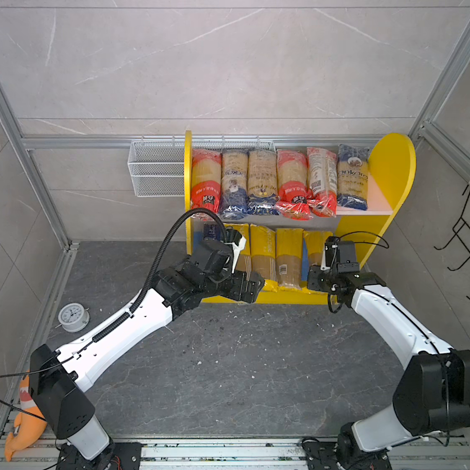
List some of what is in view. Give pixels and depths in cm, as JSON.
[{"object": "blue Ankara spaghetti bag", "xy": [352, 172], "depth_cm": 78.1}, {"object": "blue-end Chinese spaghetti bag", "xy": [264, 196], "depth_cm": 71.6}, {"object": "white wire basket", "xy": [153, 165], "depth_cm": 92.3}, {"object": "pink upper shelf board", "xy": [376, 205], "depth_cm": 73.5}]
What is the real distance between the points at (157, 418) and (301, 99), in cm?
95.9
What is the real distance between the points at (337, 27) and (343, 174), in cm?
34.3
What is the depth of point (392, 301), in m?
0.565
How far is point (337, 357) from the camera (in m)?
0.922
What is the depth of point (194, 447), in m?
0.782
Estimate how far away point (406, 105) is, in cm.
86.7
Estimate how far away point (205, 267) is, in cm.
55.0
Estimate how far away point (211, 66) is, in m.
0.790
